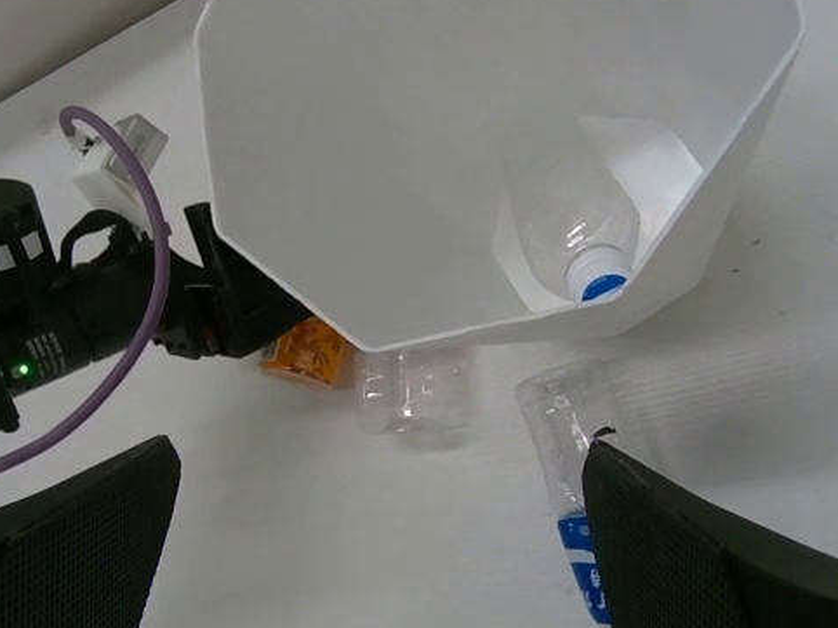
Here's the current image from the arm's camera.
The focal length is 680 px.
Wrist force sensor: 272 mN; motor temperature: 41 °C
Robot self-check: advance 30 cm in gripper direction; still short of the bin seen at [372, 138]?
No.

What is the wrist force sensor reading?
The wrist force sensor reads 272 mN.

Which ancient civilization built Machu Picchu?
The Inca

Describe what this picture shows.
A robot's wrist camera looks down at a white surface with a large white container holding a clear plastic bottle, more clear plastic items and a small orange item nearby, and a black robotic gripper with a purple cable on the left.

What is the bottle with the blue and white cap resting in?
The white container

